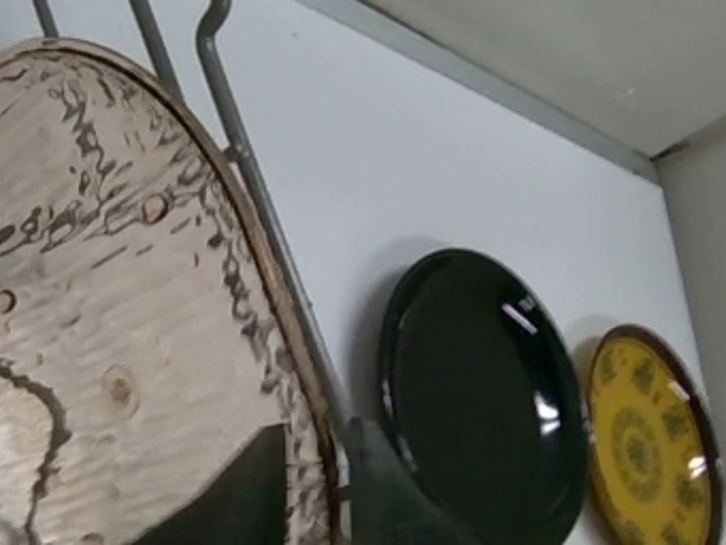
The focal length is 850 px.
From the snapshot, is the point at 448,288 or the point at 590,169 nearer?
the point at 448,288

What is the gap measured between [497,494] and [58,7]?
10.45 inches

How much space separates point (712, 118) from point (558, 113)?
13.7cm

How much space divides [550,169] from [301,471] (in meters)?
0.417

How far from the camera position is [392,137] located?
42.2 centimetres

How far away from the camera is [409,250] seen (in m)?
0.402

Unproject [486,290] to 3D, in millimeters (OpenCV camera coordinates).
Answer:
(60, 9, 413)

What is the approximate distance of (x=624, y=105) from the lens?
1.990 feet

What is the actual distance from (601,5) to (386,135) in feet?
0.578

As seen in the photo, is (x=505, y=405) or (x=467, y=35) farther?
(x=467, y=35)

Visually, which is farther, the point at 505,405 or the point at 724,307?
the point at 724,307

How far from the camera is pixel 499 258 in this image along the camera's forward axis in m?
0.455

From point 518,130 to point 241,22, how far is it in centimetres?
20.6

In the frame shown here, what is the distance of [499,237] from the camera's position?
0.461 m

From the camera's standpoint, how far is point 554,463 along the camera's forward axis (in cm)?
40.5

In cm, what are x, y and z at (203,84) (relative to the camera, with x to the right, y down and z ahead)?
(-6.4, -7.5, 34.2)

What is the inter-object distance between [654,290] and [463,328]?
0.784 ft

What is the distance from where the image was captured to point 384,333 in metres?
0.352

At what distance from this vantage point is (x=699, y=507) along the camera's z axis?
1.656 ft

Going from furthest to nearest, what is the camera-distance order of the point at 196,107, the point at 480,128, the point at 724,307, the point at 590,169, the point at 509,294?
the point at 724,307
the point at 590,169
the point at 480,128
the point at 509,294
the point at 196,107

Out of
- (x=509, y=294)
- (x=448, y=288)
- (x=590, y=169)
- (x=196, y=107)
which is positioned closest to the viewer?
(x=196, y=107)

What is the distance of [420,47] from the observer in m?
0.481

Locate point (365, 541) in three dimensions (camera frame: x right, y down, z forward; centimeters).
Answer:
(0.0, 2.9, 9.0)
